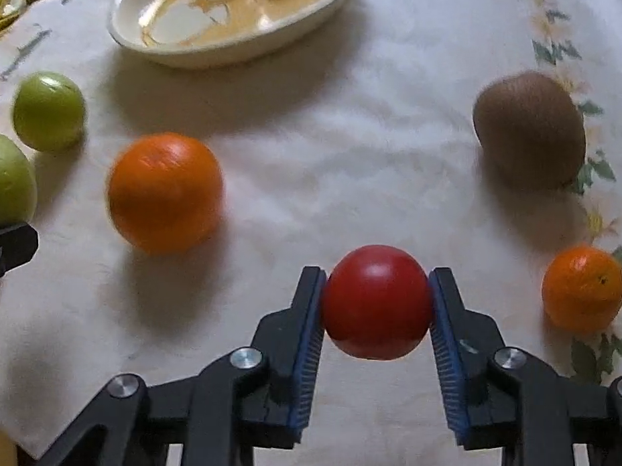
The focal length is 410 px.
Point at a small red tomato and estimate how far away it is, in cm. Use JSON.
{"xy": [376, 300], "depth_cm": 9.6}
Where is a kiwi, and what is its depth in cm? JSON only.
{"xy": [530, 130], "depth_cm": 17.9}
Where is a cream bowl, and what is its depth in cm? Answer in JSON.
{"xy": [332, 1], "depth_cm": 23.5}
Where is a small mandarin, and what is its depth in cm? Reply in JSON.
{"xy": [583, 289], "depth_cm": 14.3}
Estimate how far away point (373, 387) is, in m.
0.151
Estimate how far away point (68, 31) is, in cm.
30.0
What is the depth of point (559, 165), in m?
0.178
